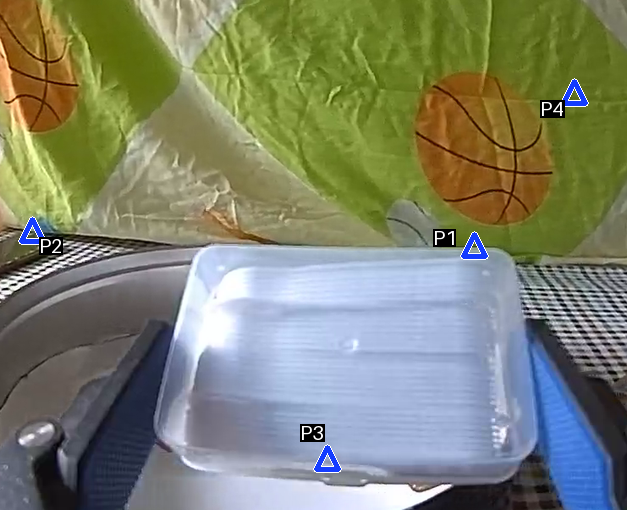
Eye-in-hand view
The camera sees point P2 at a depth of 574 millimetres.
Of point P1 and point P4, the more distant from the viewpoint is point P1.
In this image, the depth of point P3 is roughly 93 millimetres.
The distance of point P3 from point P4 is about 519 millimetres.
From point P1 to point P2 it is 526 millimetres.
